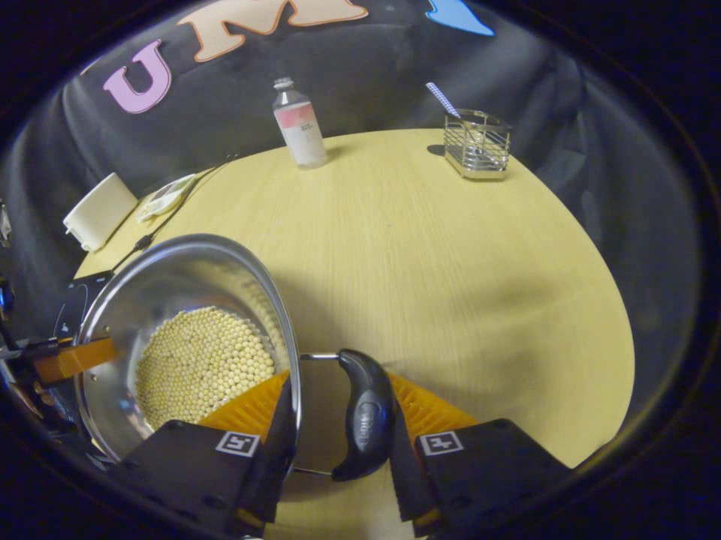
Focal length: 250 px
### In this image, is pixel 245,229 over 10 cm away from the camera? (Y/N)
Y

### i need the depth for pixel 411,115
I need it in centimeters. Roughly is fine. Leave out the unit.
44

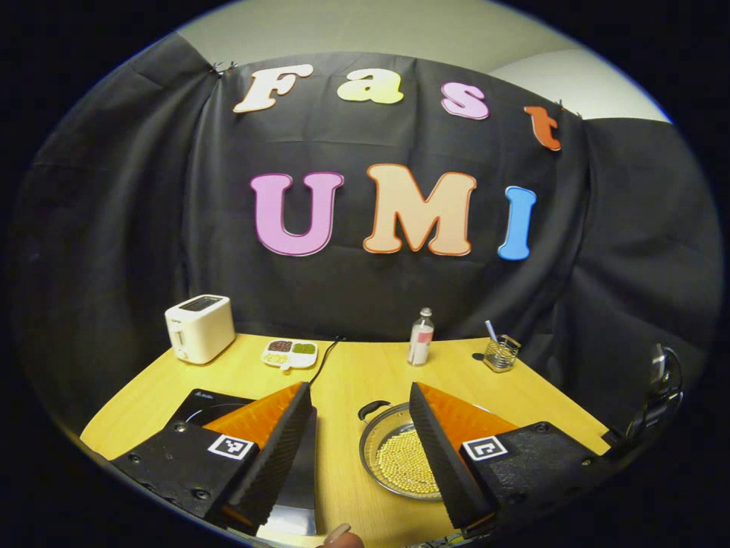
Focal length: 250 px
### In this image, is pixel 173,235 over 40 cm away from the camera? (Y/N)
Y

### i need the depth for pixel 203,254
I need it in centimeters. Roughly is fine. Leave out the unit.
72

